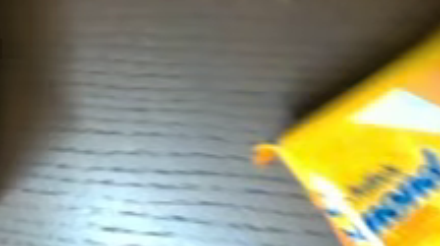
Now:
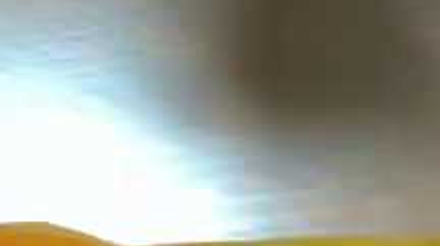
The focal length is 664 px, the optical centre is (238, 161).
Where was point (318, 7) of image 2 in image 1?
[340, 73]
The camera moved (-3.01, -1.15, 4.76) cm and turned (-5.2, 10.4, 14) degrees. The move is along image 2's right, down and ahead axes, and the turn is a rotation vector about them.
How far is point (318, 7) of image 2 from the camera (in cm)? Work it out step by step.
In image 1: (340, 73)
Lens distortion: small
Corrected for the turn = (340, 73) rotated by (5.2, -10.4, -14) degrees = (189, 4)
Parallax in x = 189 - 318 = -129 px
Pixels from centre = 189 - 238 = -49 px
Depth = (focal length * move right - pixels from centre * move ahead) / parallax = (664 * (-3.01) - (-49) * 4.76) / (-129) = (-1998.64 - (-233.24)) / (-129) = -1765.4 / (-129) = 13.7 cm
